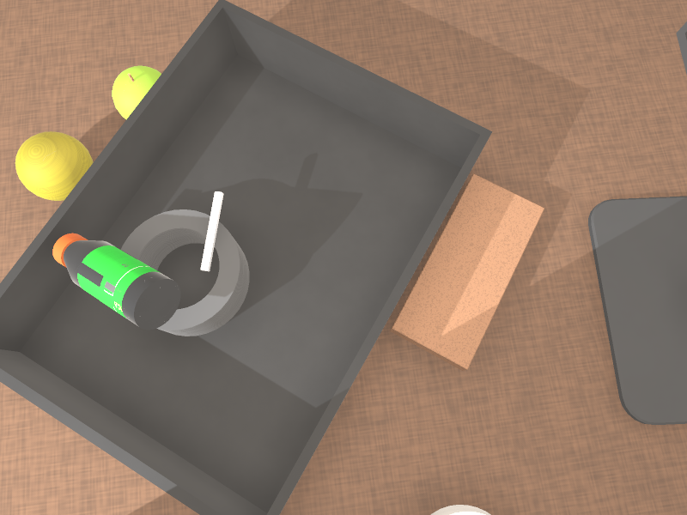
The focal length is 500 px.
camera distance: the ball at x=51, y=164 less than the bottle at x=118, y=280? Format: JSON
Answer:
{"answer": false}
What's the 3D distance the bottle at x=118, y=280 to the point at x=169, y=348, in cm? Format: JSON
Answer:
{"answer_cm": 11.5}
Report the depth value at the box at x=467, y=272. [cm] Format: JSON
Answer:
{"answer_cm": 48.1}
